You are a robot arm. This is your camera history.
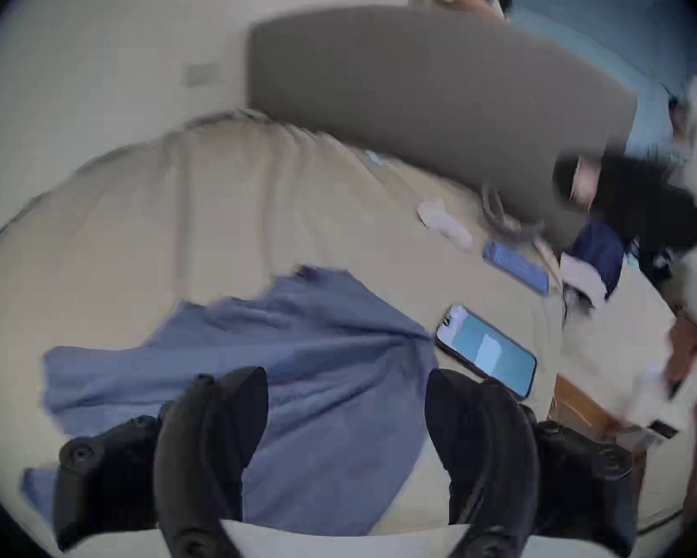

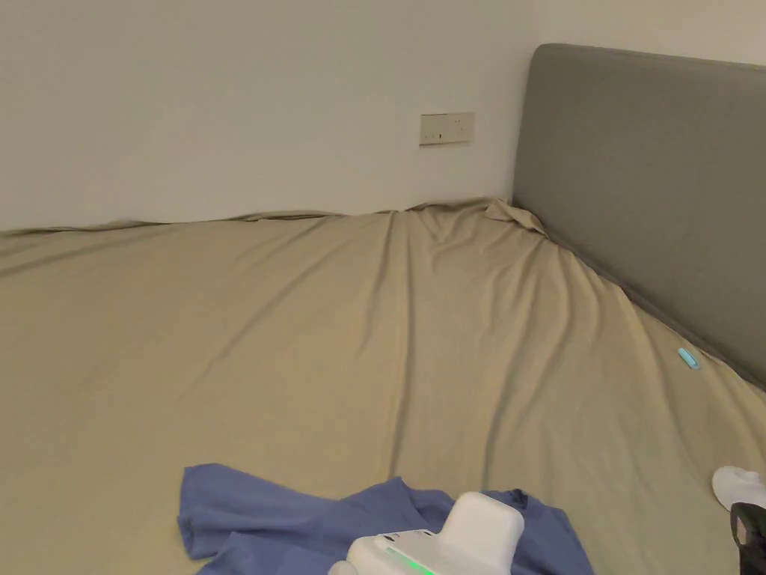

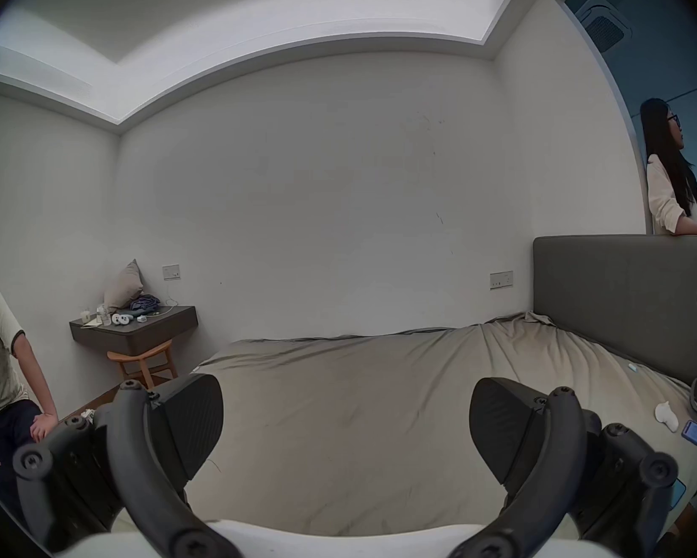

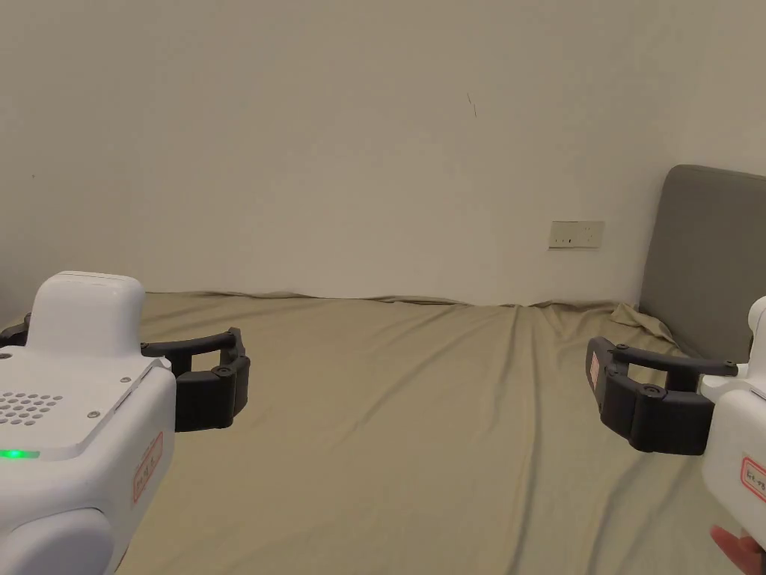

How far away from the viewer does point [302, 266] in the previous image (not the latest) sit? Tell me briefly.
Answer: 1351 mm, roughly.
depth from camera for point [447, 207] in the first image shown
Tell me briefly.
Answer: I'd say 536 mm.
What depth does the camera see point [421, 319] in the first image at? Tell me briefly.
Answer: The camera is 316 mm from point [421, 319] in the first image.
